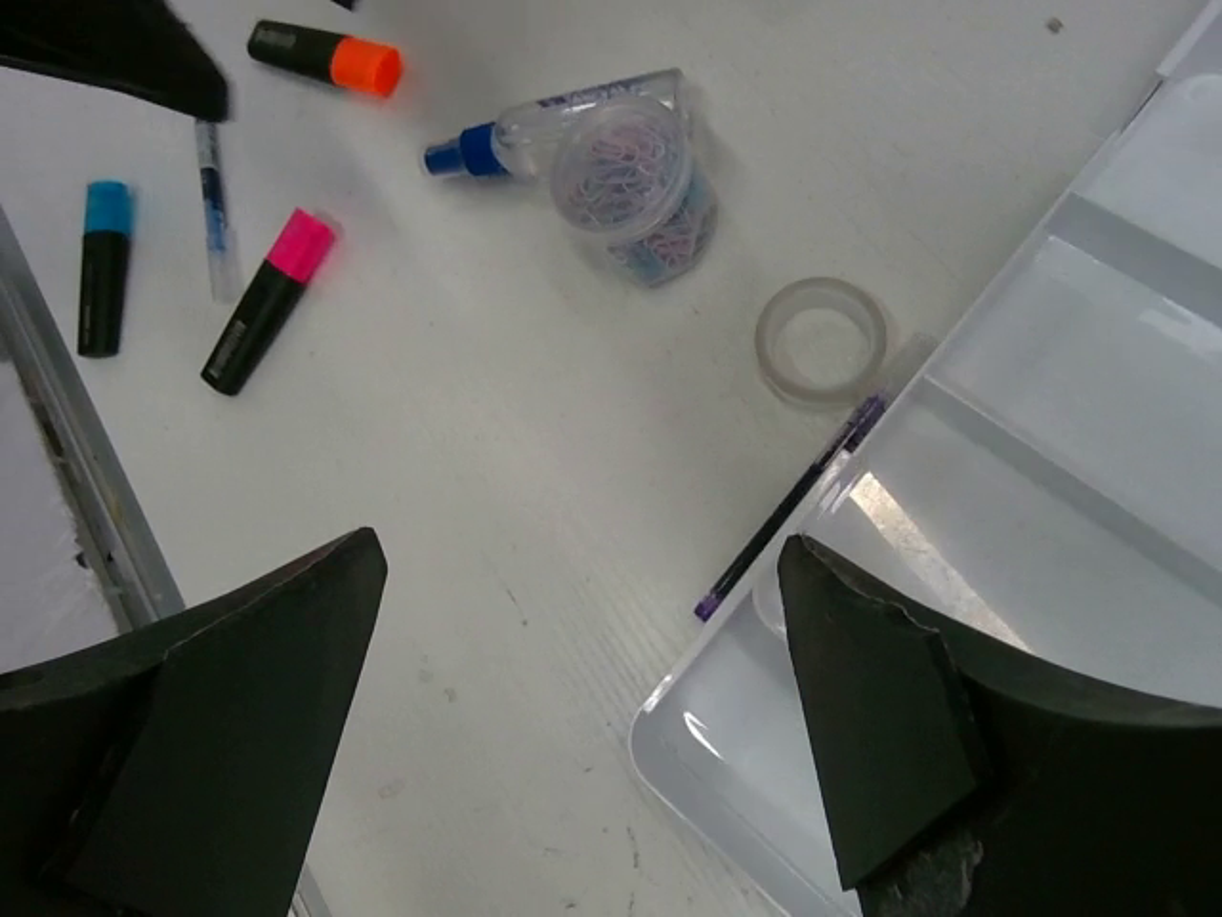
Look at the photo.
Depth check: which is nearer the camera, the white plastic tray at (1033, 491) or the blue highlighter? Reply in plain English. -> The white plastic tray is in front.
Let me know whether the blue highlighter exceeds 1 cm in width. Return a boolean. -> True
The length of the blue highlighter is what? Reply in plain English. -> Somewhere around 10.5 cm.
